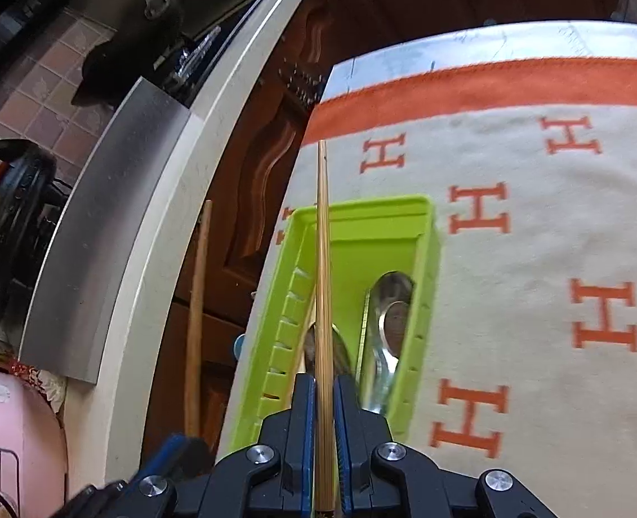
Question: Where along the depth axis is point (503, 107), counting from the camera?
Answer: 260mm

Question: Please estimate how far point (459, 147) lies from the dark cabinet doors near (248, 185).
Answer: 272mm

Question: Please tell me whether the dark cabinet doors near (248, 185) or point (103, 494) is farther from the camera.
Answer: the dark cabinet doors near (248, 185)

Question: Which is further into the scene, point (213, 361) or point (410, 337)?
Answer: point (213, 361)

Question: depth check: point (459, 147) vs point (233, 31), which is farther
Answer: point (233, 31)

